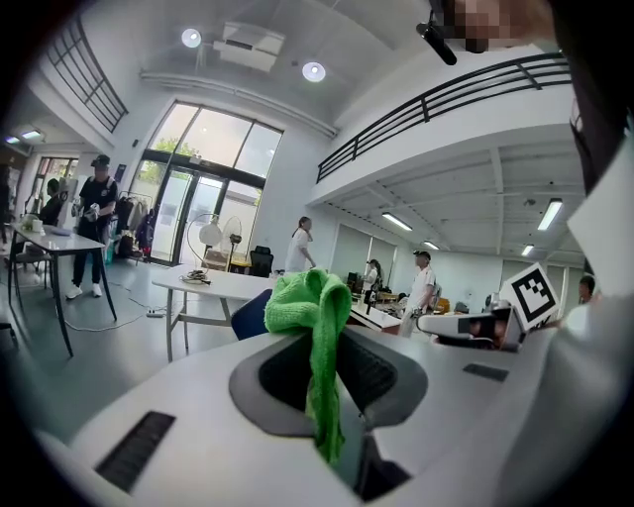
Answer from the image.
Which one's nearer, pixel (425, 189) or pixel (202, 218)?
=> Pixel (425, 189).
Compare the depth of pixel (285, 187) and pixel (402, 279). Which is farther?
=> Pixel (402, 279).
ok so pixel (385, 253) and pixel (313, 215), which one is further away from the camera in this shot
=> Pixel (385, 253).
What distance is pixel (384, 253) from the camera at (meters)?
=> 5.69m.
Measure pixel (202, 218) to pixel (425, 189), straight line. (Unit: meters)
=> 4.77m.
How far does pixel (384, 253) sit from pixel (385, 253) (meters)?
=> 0.06m.
